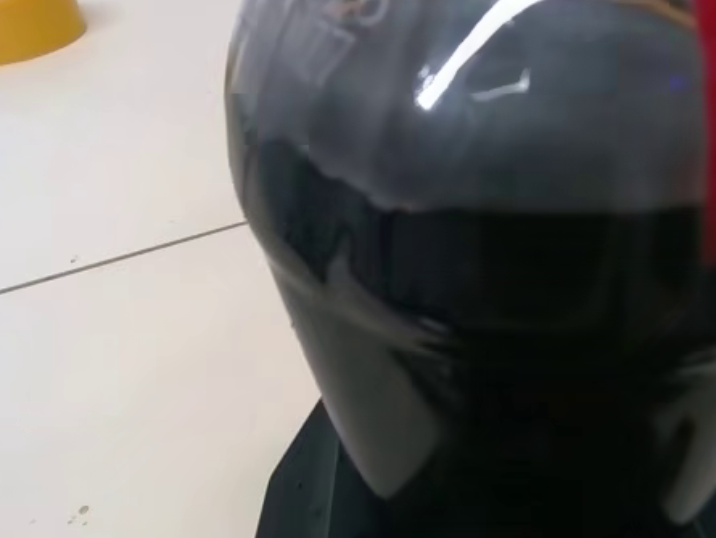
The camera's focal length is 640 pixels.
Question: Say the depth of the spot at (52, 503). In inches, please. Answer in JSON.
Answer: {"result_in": 6.5}

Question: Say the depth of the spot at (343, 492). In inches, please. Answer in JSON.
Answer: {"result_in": 2.6}

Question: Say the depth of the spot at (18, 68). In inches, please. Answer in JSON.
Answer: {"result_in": 16.0}

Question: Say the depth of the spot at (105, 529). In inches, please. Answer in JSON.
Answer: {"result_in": 6.2}

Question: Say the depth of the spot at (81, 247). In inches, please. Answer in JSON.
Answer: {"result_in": 9.9}

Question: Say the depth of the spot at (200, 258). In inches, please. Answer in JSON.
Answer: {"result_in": 9.2}

